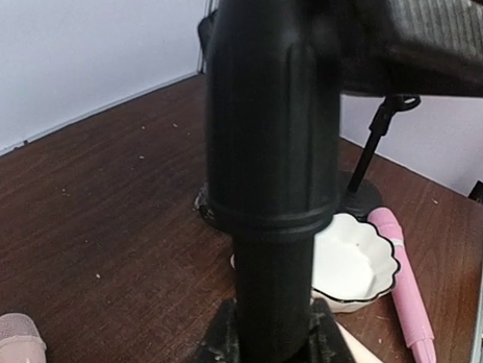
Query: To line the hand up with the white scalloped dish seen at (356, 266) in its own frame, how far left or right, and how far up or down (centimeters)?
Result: 10.6 centimeters right and 23.4 centimeters down
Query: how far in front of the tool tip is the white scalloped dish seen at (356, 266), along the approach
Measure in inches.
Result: 9.6 inches
